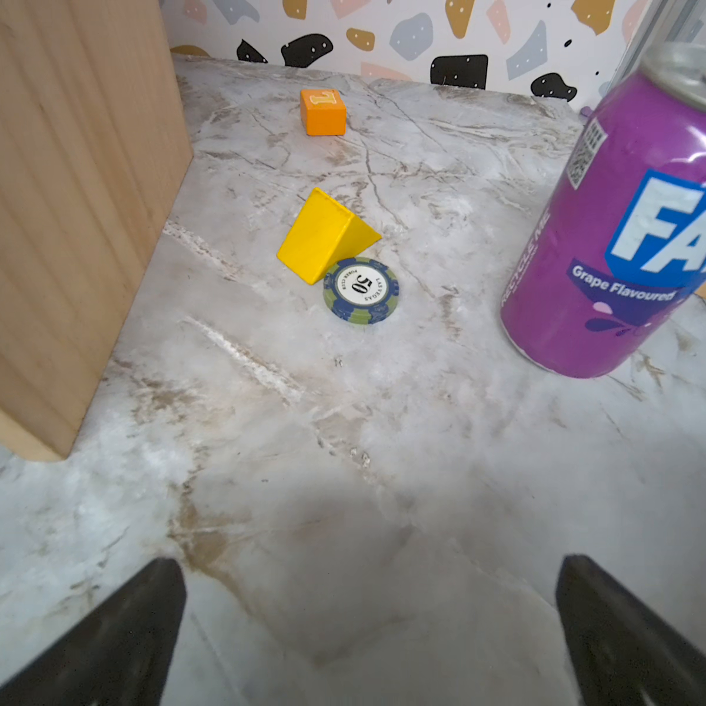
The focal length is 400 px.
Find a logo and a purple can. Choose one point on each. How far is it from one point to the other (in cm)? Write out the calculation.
Logo: pixel (677, 236), depth ~ 12.6 cm
Purple can: pixel (685, 165), depth ~ 11.5 cm
Difference across the image ~ 1.8 cm
Depth difference = 12.6 - 11.5 = 1.1 cm
Distance = sqrt(difference across the image**2 + depth difference**2) = sqrt(1.8**2 + 1.1**2) = 2.1 cm
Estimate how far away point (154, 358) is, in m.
0.175
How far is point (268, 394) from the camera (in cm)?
17.3
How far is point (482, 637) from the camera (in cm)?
13.4
